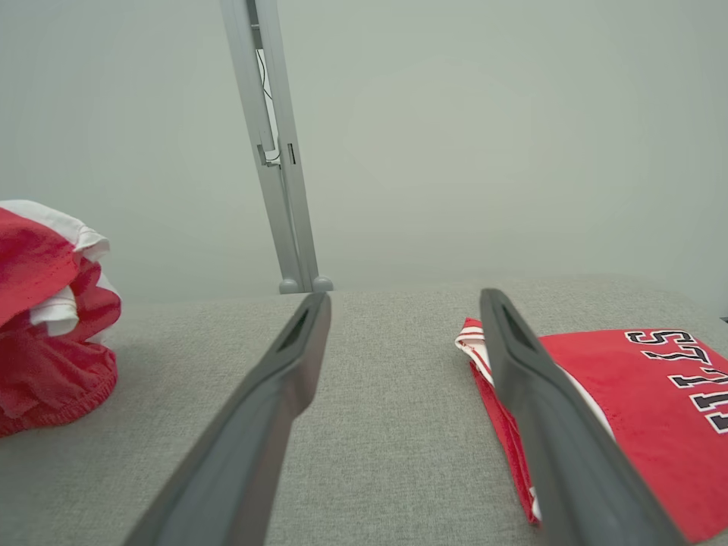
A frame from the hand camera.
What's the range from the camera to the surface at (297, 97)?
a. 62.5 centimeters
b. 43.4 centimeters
a. 62.5 centimeters

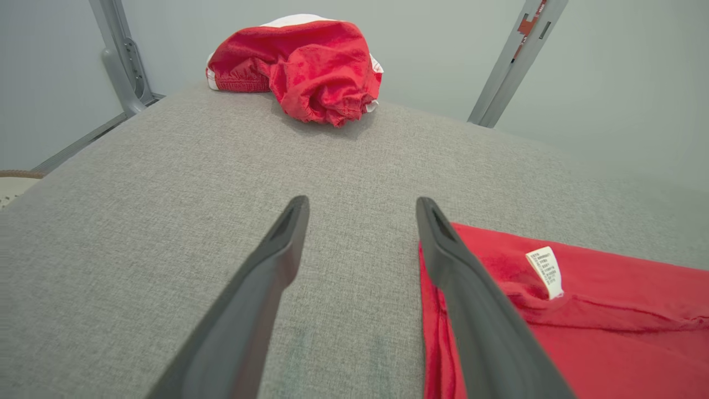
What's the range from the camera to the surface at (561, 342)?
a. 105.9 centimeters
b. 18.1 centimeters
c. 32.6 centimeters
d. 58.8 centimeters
b. 18.1 centimeters

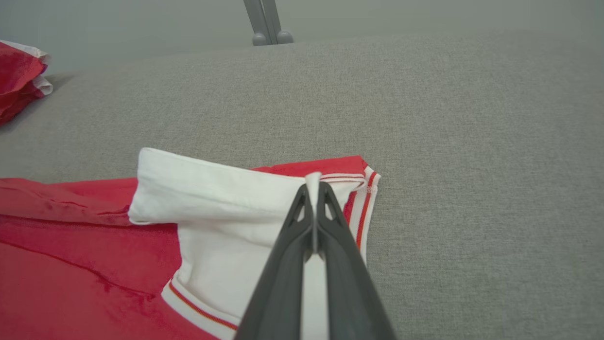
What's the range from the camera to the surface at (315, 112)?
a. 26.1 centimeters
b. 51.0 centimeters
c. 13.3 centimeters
a. 26.1 centimeters

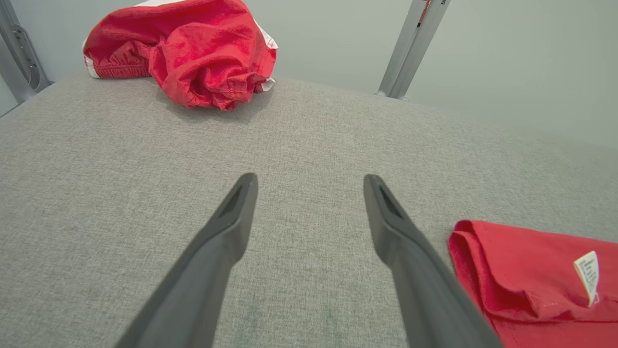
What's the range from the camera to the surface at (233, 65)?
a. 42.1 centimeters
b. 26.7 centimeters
b. 26.7 centimeters

